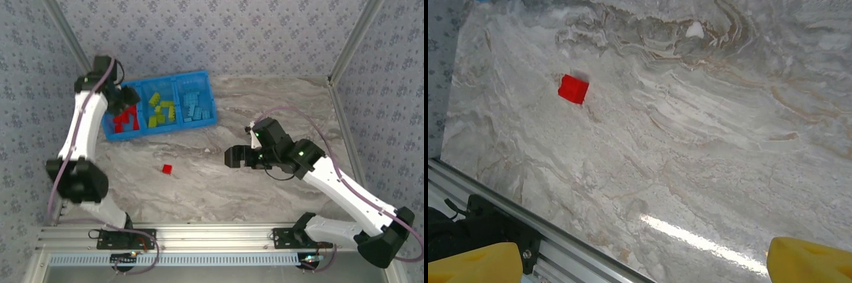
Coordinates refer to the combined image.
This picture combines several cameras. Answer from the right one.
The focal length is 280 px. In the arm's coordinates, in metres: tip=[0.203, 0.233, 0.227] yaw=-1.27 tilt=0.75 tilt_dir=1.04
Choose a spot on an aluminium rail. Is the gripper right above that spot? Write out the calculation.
Aluminium rail: at (590, 275)
Spot straight below the gripper: (757, 197)
Offset right in the image ≈ -0.221 m
Offset up in the image ≈ -0.115 m
Image right, in the arm's axes = (cos(yaw), sin(yaw)) = (cos(-1.27), sin(-1.27)) = (0.296, -0.955)
Image up, in the arm's axes = (-sin(yaw), cos(yaw)) = (0.955, 0.296)
Move = offset right * image right + offset up * image up = -0.221 * (0.296, -0.955) + (-0.115) * (0.955, 0.296) = (-0.175, 0.177) m
New position = tip + move = (0.203, 0.233) + (-0.175, 0.177) = (0.028, 0.410) m
Distance to move = sqrt((-0.175)^2 + 0.177^2) = 0.249 m
Lined up (within 0.02 m)? 0.249 >= 0.02, so no
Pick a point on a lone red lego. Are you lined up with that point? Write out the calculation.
Lone red lego: at (573, 89)
Spot straight below the gripper: (757, 197)
Offset right in the image ≈ -0.219 m
Offset up in the image ≈ 0.138 m
Image right, in the arm's axes = (cos(yaw), sin(yaw)) = (cos(-1.27), sin(-1.27)) = (0.296, -0.955)
Image up, in the arm's axes = (-sin(yaw), cos(yaw)) = (0.955, 0.296)
Move = offset right * image right + offset up * image up = -0.219 * (0.296, -0.955) + 0.138 * (0.955, 0.296) = (0.067, 0.250) m
New position = tip + move = (0.203, 0.233) + (0.067, 0.250) = (0.270, 0.483) m
Distance to move = sqrt(0.067^2 + 0.250^2) = 0.259 m
Lined up (within 0.02 m)? 0.259 >= 0.02, so no
